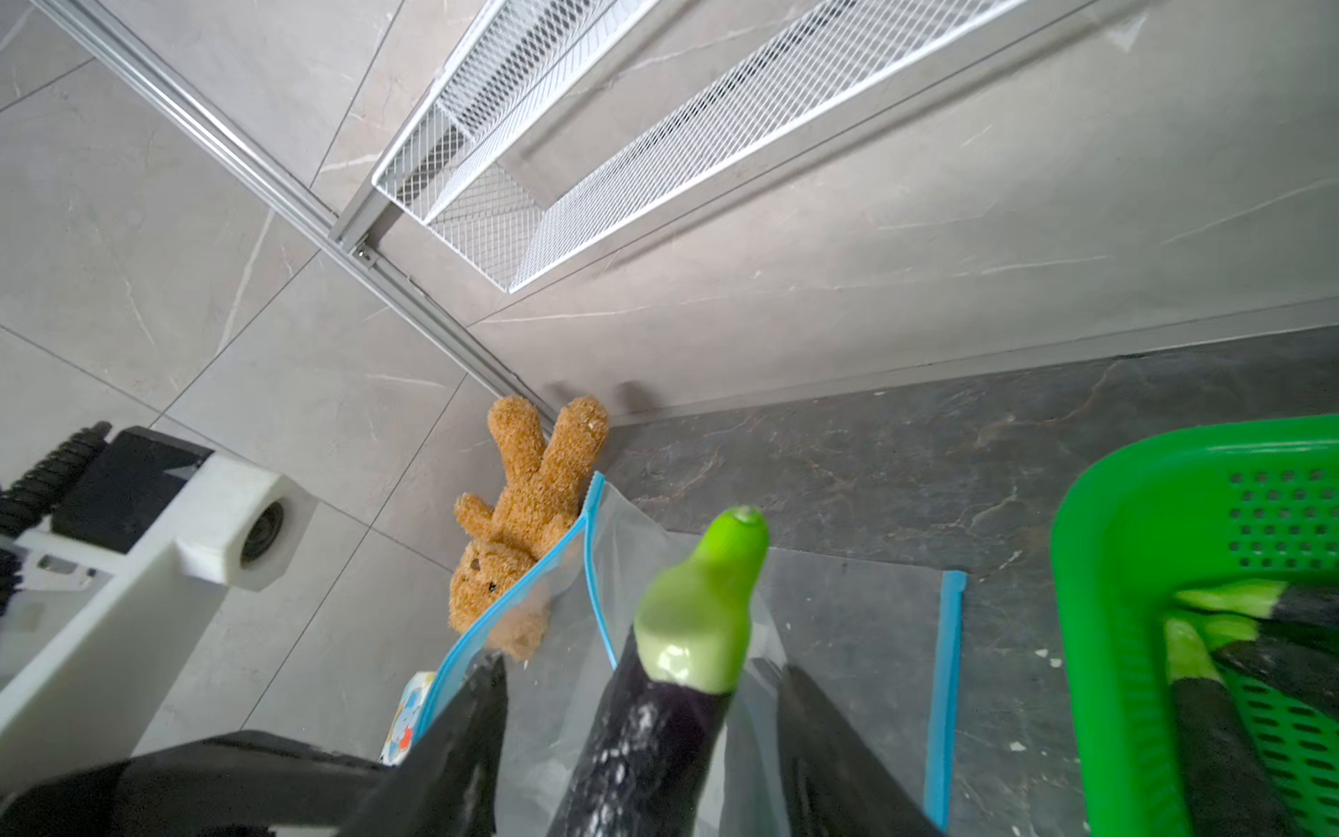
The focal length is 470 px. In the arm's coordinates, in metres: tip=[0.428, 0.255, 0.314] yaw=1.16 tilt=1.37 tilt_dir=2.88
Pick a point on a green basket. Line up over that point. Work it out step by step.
Green basket: pixel (1079, 581)
Spot straight below the gripper: below the image
Gap right in the image ≈ 0.107 m
Gap up in the image ≈ 0.083 m
Image right, in the arm's axes = (cos(yaw), sin(yaw)) = (cos(1.16), sin(1.16)) = (0.399, 0.917)
Image up, in the arm's axes = (-sin(yaw), cos(yaw)) = (-0.917, 0.399)
Move = gap right × image right + gap up × image up = 0.107 × (0.399, 0.917) + 0.083 × (-0.917, 0.399) = (-0.033, 0.131) m
New position = tip + move = (0.428, 0.255) + (-0.033, 0.131) = (0.395, 0.386) m
Length of the move = √((-0.033)² + 0.131²) = 0.135 m
Lined up before the move (within 0.02 m)? 0.135 ≥ 0.02, so no
